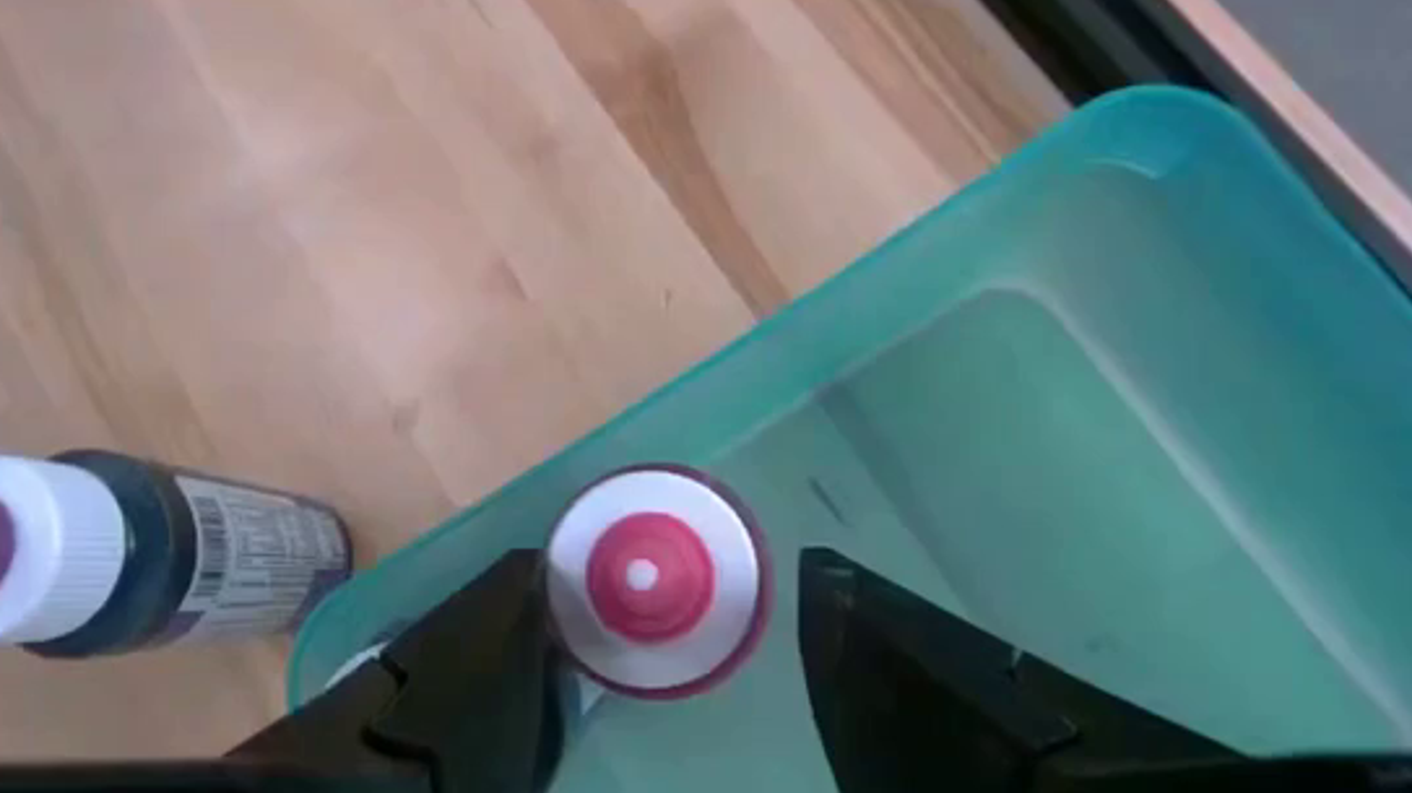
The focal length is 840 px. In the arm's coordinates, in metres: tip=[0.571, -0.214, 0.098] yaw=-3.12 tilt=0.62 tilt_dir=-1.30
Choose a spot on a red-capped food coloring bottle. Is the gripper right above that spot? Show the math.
Red-capped food coloring bottle: at (648, 583)
Where the gripper would land: (677, 581)
Offset right in the picture: about -0.002 m
Offset up in the picture: about -0.001 m
Picture right, in the arm's axes = (cos(yaw), sin(yaw)) = (cos(-3.12), sin(-3.12)) = (-1.000, -0.022)
Picture up, in the arm's axes = (-sin(yaw), cos(yaw)) = (0.022, -1.000)
Move = offset right * picture right + offset up * picture up = -0.002 * (-1.000, -0.022) + (-0.001) * (0.022, -1.000) = (0.002, 0.001) m
Goal = tip + move = (0.571, -0.214) + (0.002, 0.001) = (0.573, -0.213) m
Distance to move = sqrt(0.002^2 + 0.001^2) = 0.002 m
Lined up (within 0.02 m)? 0.002 < 0.02, so yes
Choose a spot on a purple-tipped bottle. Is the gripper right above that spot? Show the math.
Purple-tipped bottle: at (68, 552)
Where the gripper would land: (677, 581)
Offset right in the picture: about -0.087 m
Offset up in the picture: about 0.004 m
Picture right, in the arm's axes = (cos(yaw), sin(yaw)) = (cos(-3.12), sin(-3.12)) = (-1.000, -0.022)
Picture up, in the arm's axes = (-sin(yaw), cos(yaw)) = (0.022, -1.000)
Move = offset right * picture right + offset up * picture up = -0.087 * (-1.000, -0.022) + 0.004 * (0.022, -1.000) = (0.087, -0.002) m
Goal = tip + move = (0.571, -0.214) + (0.087, -0.002) = (0.658, -0.216) m
Distance to move = sqrt(0.087^2 + (-0.002)^2) = 0.087 m
Lined up (within 0.02 m)? 0.087 >= 0.02, so no
